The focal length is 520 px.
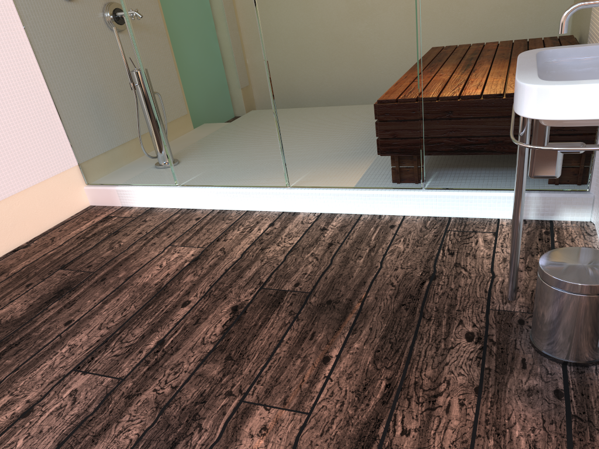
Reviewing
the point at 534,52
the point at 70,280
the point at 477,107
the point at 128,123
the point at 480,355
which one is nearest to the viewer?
the point at 480,355

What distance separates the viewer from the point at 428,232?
7.58ft

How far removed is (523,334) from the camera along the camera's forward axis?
161 cm

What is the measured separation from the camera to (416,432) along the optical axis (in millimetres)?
1336

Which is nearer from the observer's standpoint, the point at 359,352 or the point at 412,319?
the point at 359,352

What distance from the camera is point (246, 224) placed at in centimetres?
265

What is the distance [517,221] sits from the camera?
1551mm

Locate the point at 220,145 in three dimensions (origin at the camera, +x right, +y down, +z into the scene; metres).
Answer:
(-0.41, -0.52, 2.70)

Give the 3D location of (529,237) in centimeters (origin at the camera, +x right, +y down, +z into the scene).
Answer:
(95, -3, 215)

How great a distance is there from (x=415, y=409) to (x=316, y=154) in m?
1.45

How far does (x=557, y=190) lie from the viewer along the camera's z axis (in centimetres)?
223

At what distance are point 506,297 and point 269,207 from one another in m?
1.36

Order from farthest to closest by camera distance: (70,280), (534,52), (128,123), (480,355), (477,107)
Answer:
1. (128,123)
2. (70,280)
3. (477,107)
4. (534,52)
5. (480,355)

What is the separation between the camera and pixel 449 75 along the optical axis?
213cm

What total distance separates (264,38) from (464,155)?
103 cm

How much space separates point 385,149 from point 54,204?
1.91 metres

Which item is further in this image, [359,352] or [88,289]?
[88,289]

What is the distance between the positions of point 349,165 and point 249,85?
24.0 inches

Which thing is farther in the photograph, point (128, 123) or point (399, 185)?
point (128, 123)

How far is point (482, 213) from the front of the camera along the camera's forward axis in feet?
7.74

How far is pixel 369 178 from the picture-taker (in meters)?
2.49

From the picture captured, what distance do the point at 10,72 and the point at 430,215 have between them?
7.41 feet

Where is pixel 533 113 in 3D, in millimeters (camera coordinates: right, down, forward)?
(586, -331, 1297)
